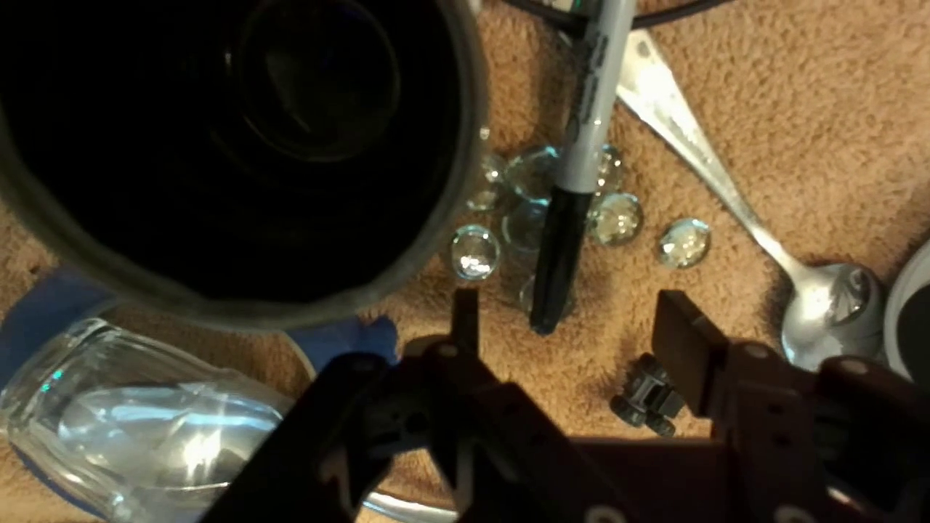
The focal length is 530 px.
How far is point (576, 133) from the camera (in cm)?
15.1
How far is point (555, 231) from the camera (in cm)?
16.3
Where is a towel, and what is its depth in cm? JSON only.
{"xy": [835, 109], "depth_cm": 17.0}
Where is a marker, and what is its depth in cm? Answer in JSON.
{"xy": [580, 171], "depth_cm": 15.4}
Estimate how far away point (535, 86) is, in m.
0.16
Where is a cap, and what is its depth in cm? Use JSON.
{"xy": [561, 255], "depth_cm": 16.5}
